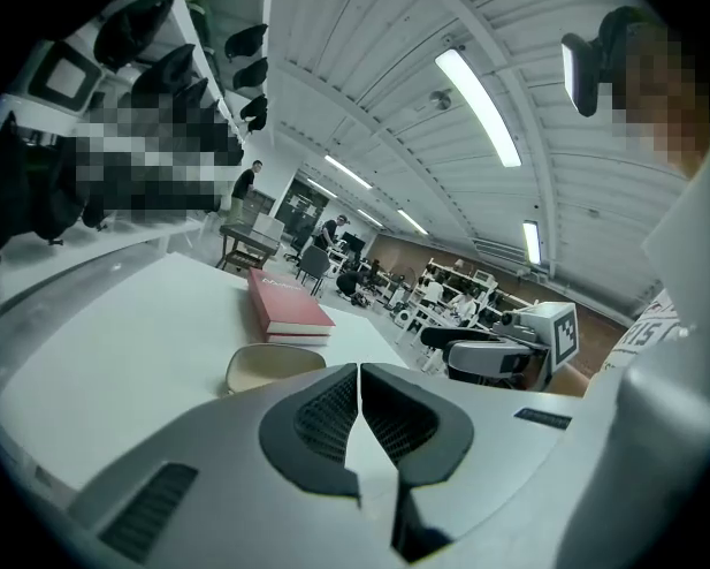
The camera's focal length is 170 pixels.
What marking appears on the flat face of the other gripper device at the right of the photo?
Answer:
A black and white square marker
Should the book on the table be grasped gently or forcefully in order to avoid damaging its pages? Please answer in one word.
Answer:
Gently
Which is at less depth: the spot located at (x=274, y=365) or the point at (x=241, y=256)?
Answer:
the spot located at (x=274, y=365)
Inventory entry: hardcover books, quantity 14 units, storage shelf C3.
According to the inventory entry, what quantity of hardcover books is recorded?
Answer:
The recorded quantity of hardcover books is 14 units.
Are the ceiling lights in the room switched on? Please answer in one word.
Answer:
Yes
What depth does the camera see the point at (x=322, y=200) at? No need to be exact.
Answer:
4.5m
